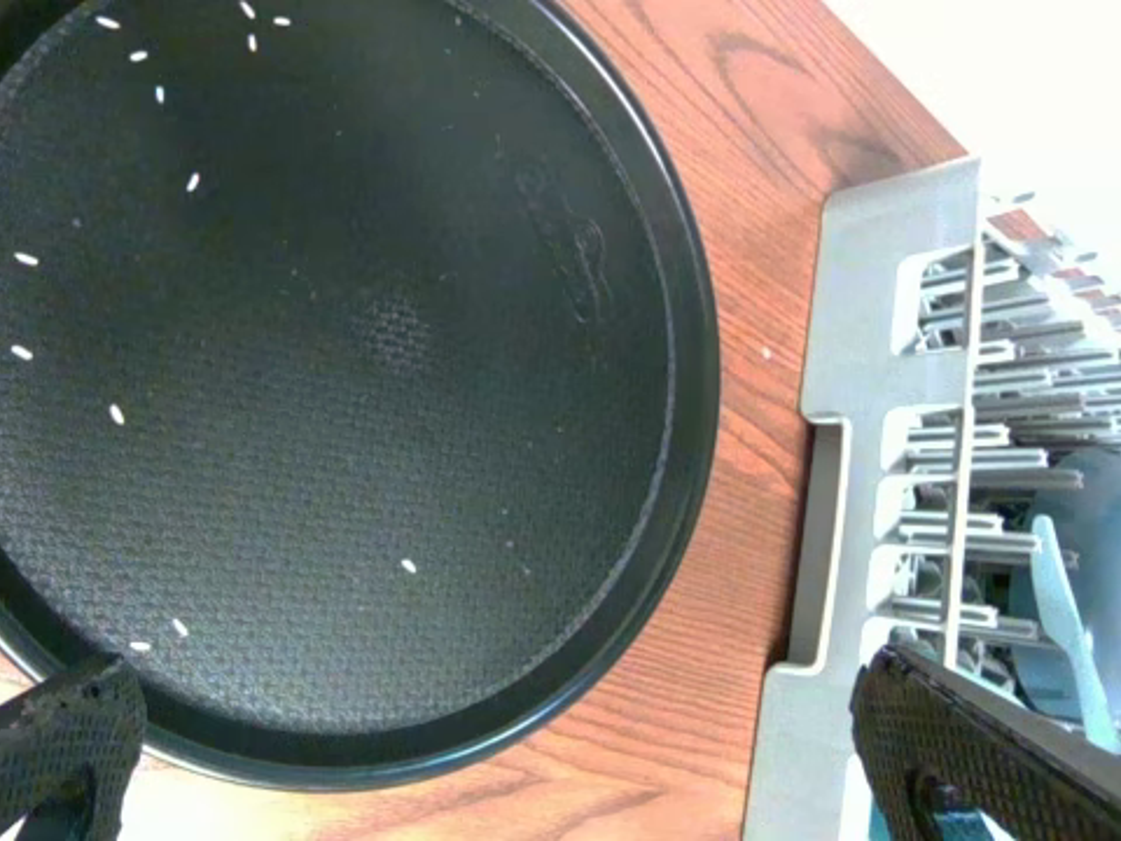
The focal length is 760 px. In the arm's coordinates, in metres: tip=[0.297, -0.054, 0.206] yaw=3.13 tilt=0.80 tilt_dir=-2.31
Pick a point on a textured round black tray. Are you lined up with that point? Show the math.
Textured round black tray: at (290, 335)
Spot straight below the gripper: (159, 565)
Error right in the picture ≈ 0.043 m
Error up in the picture ≈ 0.089 m
Picture right, in the arm's axes = (cos(yaw), sin(yaw)) = (cos(3.13), sin(3.13)) = (-1.000, 0.012)
Picture up, in the arm's axes = (-sin(yaw), cos(yaw)) = (-0.012, -1.000)
Move = error right × picture right + error up × picture up = 0.043 × (-1.000, 0.012) + 0.089 × (-0.012, -1.000) = (-0.044, -0.088) m
New position = tip + move = (0.297, -0.054) + (-0.044, -0.088) = (0.253, -0.142) m
Length of the move = √((-0.044)² + (-0.088)²) = 0.098 m
Lined up (within 0.02 m)? 0.098 ≥ 0.02, so no
